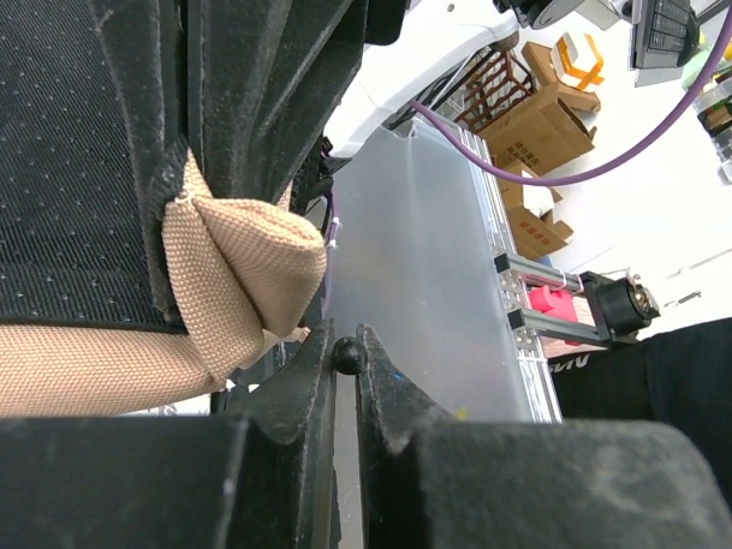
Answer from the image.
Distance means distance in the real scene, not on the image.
Q1. The spot at pixel (690, 467) to the spot at pixel (16, 254), how far? Use a full sentence.
A1. The vector from the spot at pixel (690, 467) to the spot at pixel (16, 254) has a length of 0.123 metres.

Q2. camera to the spot at pixel (109, 35) distance pls
Use a full sentence.
A2. Seen from the camera, the spot at pixel (109, 35) lies at a depth of 0.069 metres.

Q3. Is it the spot at pixel (486, 509) or the spot at pixel (248, 243) that's closer to the camera? Use a full sentence.
A3. Looking at the spot at pixel (486, 509) and the spot at pixel (248, 243), the camera sits closer to the spot at pixel (486, 509).

Q4. distance from camera to the spot at pixel (285, 231)? Use a full sentence.
A4. In this image, the depth of the spot at pixel (285, 231) is roughly 0.072 metres.

